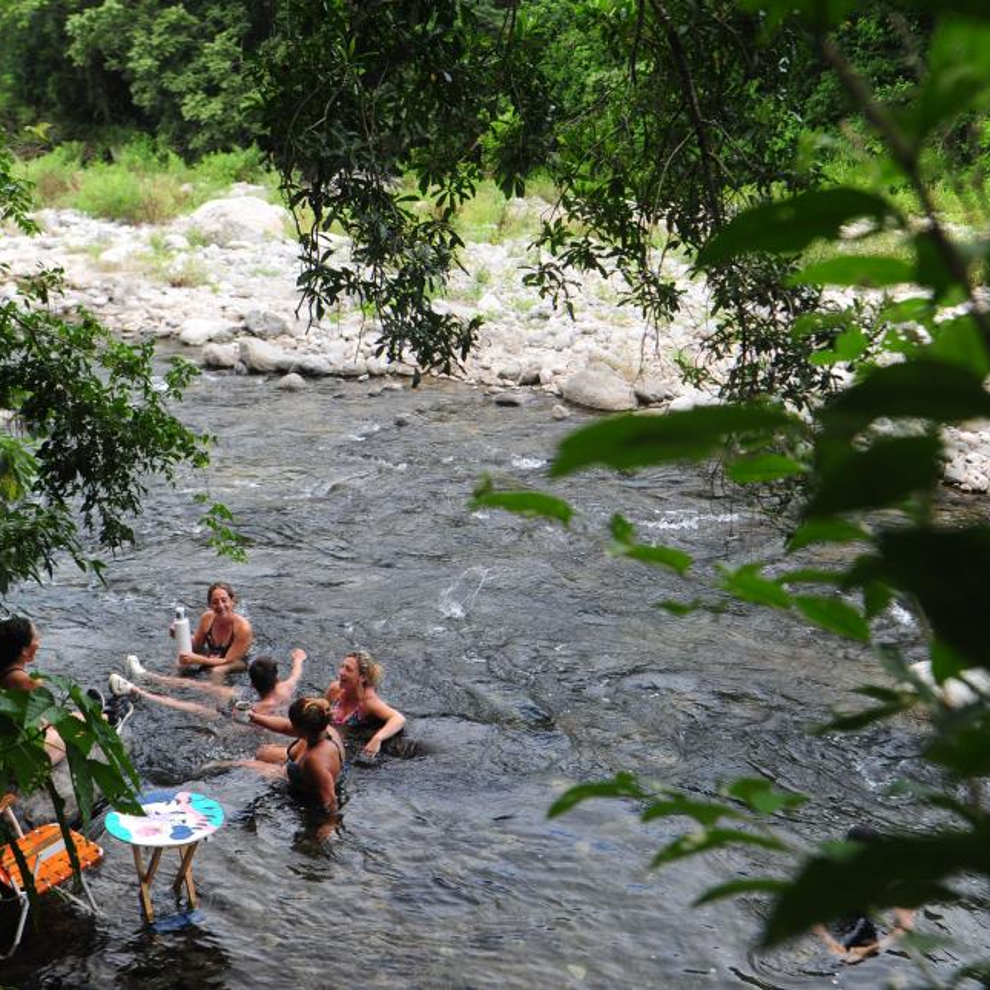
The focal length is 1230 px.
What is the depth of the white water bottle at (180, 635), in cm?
863.3
